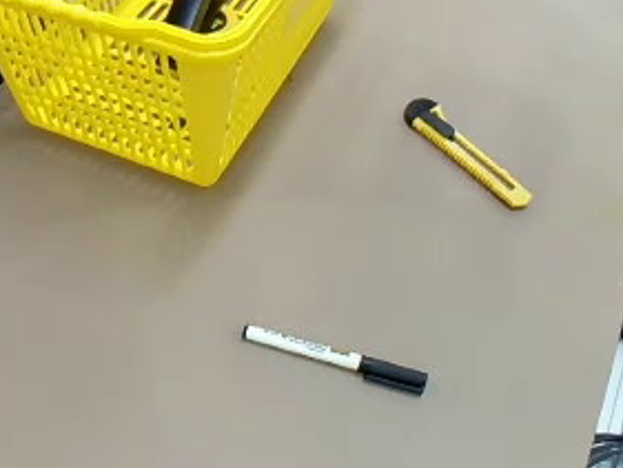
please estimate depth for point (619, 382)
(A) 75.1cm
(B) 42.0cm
A
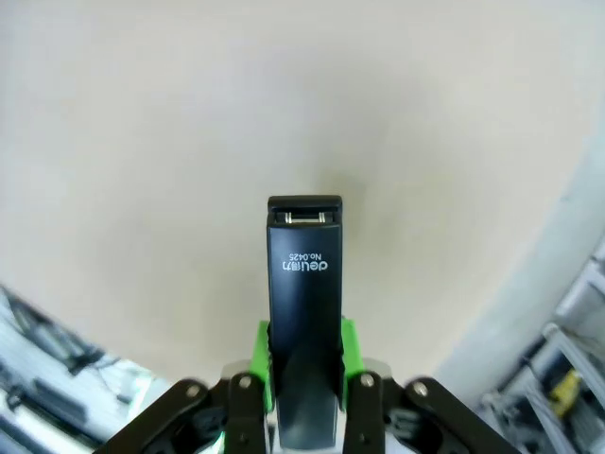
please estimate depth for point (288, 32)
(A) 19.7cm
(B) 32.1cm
A
